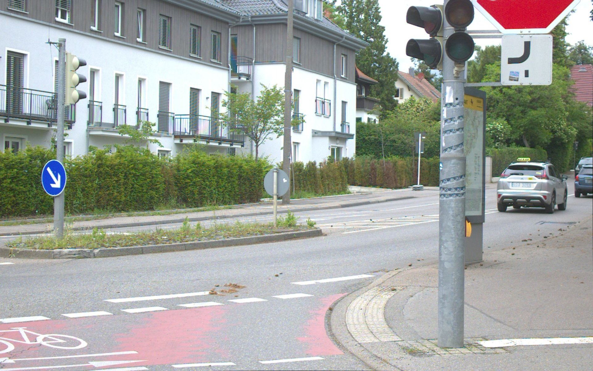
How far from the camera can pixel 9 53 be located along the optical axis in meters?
37.5

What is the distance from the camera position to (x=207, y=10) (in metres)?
50.6

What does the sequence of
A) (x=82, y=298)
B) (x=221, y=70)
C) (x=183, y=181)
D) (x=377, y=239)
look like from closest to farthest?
(x=82, y=298) < (x=377, y=239) < (x=183, y=181) < (x=221, y=70)

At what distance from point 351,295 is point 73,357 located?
16.5 feet

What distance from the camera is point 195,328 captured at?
33.3 feet

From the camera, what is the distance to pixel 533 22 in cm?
879

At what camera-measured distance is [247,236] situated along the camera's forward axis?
20.0m

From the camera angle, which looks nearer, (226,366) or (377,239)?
(226,366)

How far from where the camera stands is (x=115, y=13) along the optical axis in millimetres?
43679

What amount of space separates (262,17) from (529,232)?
120 ft

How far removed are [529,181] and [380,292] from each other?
21392 millimetres

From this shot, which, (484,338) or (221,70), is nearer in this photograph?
(484,338)

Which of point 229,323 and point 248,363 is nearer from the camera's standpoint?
point 248,363

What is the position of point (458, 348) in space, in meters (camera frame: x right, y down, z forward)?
(1.37, 1.38, 8.85)

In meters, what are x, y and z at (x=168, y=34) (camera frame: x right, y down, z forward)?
(-5.70, -6.63, 47.96)

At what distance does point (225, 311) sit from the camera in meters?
11.3

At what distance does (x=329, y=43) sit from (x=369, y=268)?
161ft

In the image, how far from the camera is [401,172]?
57124 mm

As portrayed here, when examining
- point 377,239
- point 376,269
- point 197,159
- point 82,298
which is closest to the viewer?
point 82,298

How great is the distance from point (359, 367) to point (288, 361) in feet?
2.13

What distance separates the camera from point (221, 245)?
1898 centimetres

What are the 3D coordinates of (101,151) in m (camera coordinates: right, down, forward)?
(-6.80, -1.07, 37.26)

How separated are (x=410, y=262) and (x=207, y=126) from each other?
3529cm
